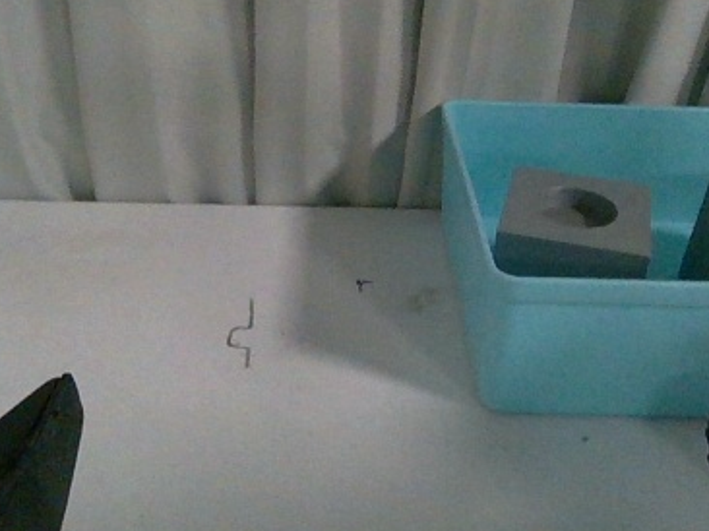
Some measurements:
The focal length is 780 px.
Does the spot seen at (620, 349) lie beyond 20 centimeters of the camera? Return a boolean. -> true
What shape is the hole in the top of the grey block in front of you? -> Round
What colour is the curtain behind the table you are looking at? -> White
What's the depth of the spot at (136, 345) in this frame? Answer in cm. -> around 50.7 centimeters
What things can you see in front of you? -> I can see a bin holding a block with a hole in it, a pale marked surface, a curtain and dark gripper fingers at the edges.
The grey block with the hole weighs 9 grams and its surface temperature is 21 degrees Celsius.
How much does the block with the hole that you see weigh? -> 9 grams
